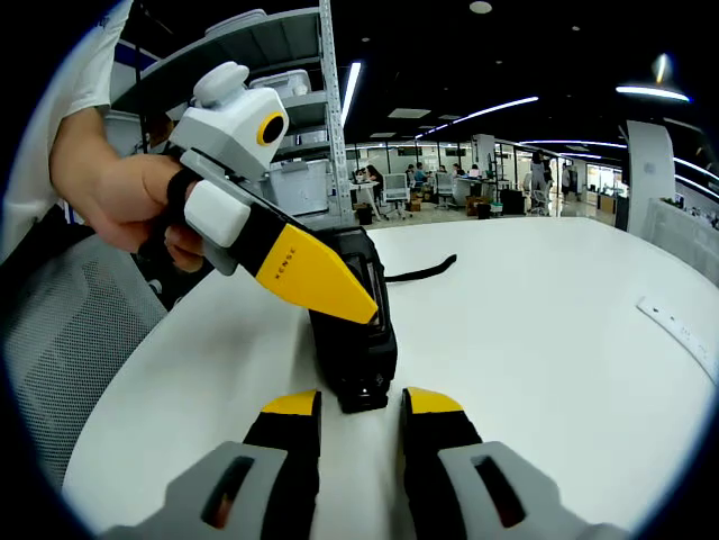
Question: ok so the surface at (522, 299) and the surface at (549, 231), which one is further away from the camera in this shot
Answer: surface at (549, 231)

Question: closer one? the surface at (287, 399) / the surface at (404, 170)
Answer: surface at (287, 399)

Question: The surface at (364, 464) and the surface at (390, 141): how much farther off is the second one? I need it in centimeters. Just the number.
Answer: 517.7

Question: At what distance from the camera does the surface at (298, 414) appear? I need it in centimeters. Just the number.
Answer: 8.1

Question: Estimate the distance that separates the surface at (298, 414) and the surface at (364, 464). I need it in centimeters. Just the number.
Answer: 4.2

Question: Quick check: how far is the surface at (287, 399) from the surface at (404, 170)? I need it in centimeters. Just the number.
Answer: 610.4

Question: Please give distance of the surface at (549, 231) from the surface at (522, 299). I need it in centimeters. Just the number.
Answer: 37.3

